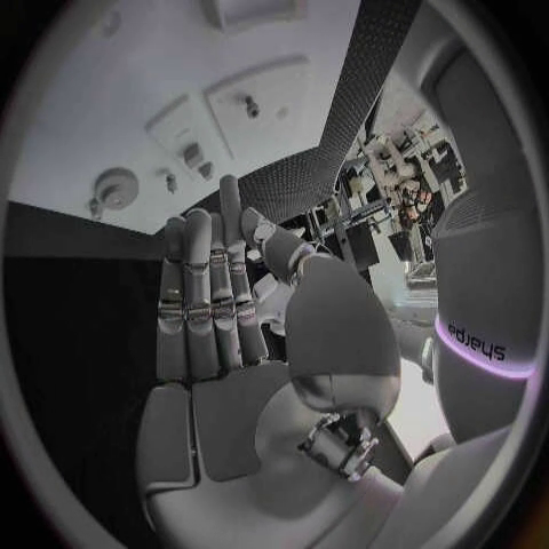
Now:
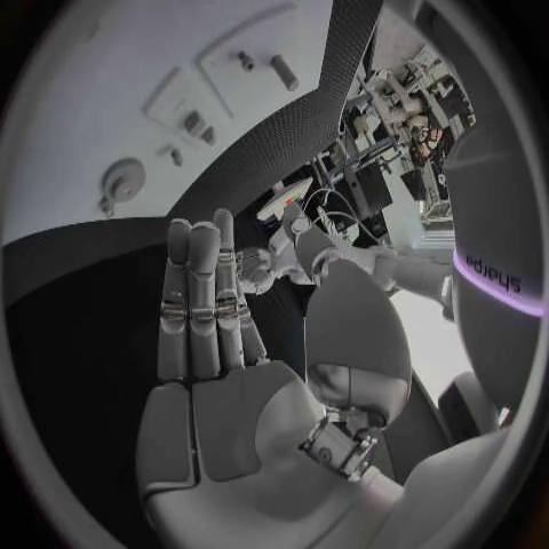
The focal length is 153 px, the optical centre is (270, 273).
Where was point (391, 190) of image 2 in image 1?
[379, 250]
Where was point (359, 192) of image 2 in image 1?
[348, 249]
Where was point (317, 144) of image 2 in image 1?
[313, 197]
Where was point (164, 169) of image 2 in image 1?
[157, 191]
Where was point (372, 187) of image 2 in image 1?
[360, 245]
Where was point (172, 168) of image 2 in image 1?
[165, 192]
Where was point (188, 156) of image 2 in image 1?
[182, 184]
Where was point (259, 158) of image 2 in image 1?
[253, 202]
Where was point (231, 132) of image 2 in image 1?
[229, 171]
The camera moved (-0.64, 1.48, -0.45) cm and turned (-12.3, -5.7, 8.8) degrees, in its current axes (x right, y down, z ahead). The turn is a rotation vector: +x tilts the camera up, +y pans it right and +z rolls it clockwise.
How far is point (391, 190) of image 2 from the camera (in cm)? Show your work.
Same point in image 1: (379, 250)
Lens distortion: too large to triangulate
Estimated depth ≈ 226.3 cm
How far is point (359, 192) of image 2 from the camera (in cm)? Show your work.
Same point in image 1: (348, 249)
Lens distortion: too large to triangulate
Estimated depth ≈ 99.9 cm
